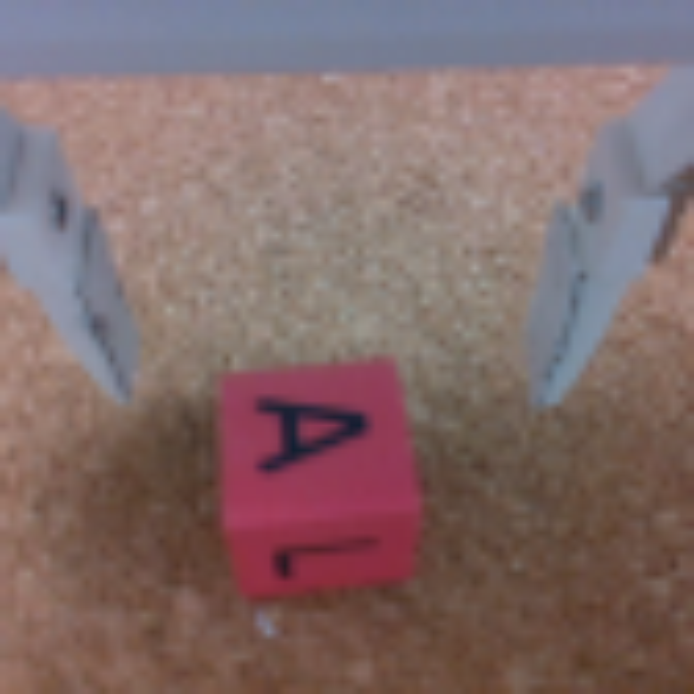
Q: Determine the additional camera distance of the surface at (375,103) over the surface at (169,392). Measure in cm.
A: ~7.4 cm
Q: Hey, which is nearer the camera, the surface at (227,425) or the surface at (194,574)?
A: the surface at (227,425)
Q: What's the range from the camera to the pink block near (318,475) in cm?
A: ~15.1 cm
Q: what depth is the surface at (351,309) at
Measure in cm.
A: ~22.7 cm
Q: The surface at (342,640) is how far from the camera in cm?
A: ~17.3 cm
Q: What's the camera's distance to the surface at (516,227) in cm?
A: ~24.7 cm
